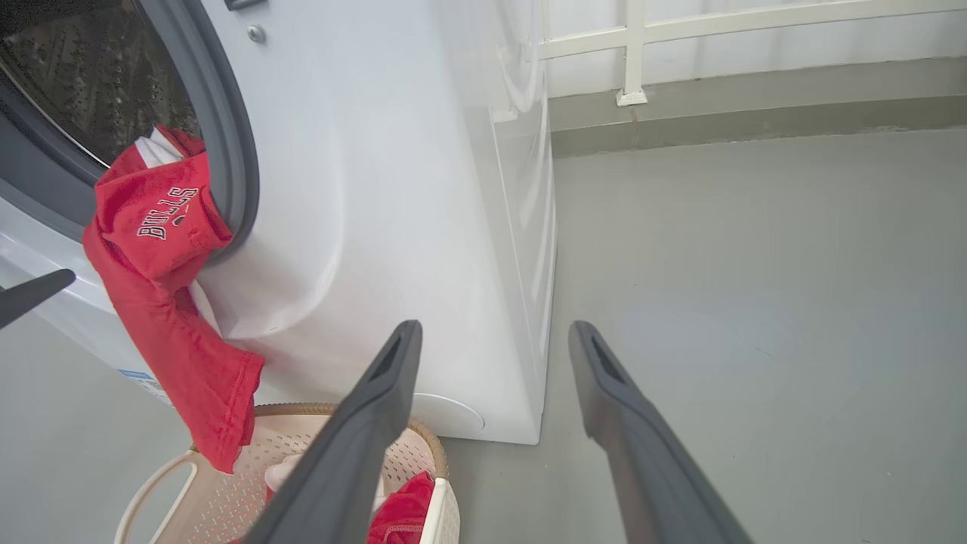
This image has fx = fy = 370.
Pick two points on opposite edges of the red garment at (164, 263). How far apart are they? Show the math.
Physical span: about 30.9 cm
Edge pixels: (129, 147), (228, 472)
Span in pixels = sqrt((228 - 129)^2 + (472 - 147)^2) = 340 px
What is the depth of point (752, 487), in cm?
34.8
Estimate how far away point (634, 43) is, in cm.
81.0
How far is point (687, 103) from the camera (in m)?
0.864
